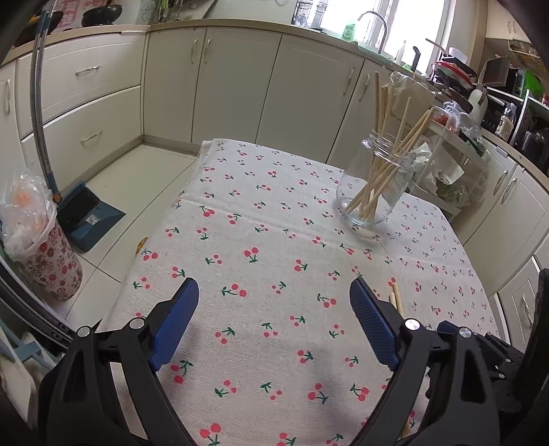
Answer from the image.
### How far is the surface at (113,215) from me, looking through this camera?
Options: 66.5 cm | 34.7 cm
66.5 cm

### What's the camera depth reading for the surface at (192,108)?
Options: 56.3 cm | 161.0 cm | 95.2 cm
95.2 cm

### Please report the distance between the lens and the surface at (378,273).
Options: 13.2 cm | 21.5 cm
21.5 cm

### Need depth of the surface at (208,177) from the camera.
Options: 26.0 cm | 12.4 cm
26.0 cm

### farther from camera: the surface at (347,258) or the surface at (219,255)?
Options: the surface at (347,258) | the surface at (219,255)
the surface at (347,258)

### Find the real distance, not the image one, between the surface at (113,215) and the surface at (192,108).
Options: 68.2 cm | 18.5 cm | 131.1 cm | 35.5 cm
68.2 cm

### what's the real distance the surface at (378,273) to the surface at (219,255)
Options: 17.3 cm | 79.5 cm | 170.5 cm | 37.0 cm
17.3 cm

